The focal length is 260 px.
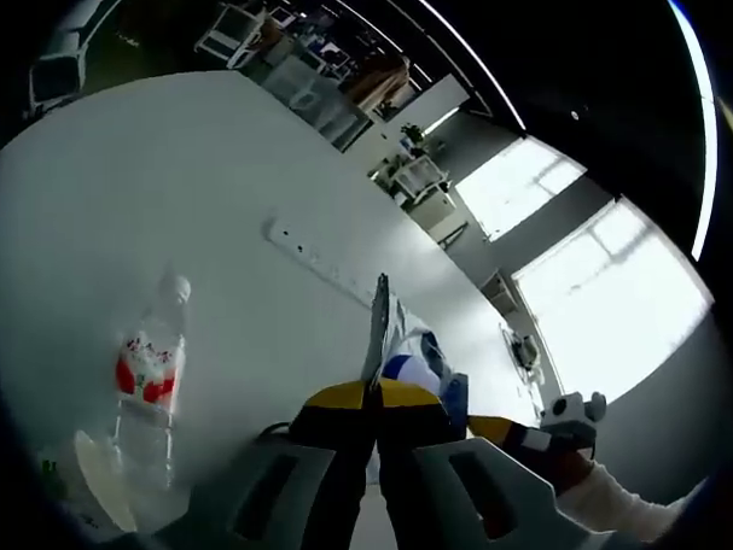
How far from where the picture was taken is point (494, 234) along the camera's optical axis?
307.0 centimetres

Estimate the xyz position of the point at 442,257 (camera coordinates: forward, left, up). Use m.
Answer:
(1.048, -0.322, 0.073)

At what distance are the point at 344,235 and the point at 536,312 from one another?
2.512m

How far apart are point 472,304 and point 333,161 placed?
0.789 m

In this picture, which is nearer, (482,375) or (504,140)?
(482,375)

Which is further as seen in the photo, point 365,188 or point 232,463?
point 365,188

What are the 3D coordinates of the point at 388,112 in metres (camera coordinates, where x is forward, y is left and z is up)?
(5.021, -0.479, 3.735)

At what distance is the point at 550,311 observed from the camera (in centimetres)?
208.8

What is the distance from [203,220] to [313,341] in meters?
0.211

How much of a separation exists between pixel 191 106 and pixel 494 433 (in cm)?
70.7

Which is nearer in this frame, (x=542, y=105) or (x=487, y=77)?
(x=542, y=105)

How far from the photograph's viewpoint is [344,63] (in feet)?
7.655

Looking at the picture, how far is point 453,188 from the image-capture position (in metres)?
4.213

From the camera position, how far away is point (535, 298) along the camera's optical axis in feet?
7.508

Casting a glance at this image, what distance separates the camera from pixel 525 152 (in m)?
3.330

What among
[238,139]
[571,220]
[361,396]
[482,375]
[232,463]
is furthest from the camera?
[571,220]

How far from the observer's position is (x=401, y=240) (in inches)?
30.25

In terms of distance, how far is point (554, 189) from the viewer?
103.41 inches

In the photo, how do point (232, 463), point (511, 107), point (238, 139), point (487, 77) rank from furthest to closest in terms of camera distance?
point (487, 77)
point (511, 107)
point (238, 139)
point (232, 463)

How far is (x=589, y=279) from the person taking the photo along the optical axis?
6.069ft

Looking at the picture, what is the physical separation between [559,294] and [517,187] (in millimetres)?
1896

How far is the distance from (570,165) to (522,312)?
2.365 meters

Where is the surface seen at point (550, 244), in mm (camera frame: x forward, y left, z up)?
(2356, -2093, 338)
